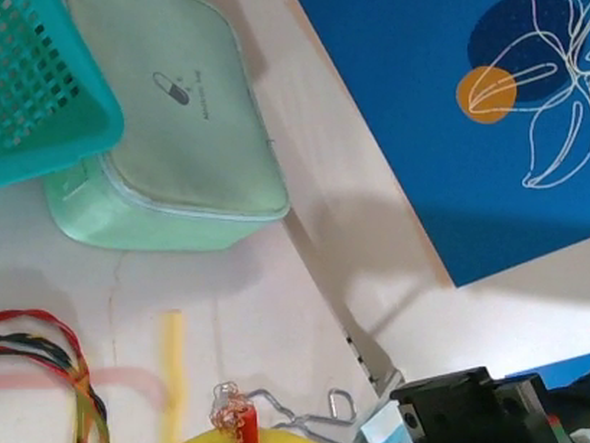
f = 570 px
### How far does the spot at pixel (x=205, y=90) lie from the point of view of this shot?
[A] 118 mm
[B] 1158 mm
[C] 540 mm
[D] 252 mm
[C] 540 mm

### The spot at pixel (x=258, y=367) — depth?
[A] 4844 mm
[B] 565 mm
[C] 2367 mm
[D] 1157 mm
[B] 565 mm

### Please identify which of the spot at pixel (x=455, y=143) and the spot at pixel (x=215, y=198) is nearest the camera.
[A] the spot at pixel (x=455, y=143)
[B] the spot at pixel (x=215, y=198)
[B] the spot at pixel (x=215, y=198)

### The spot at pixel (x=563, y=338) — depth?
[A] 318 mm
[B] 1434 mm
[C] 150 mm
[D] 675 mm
[D] 675 mm

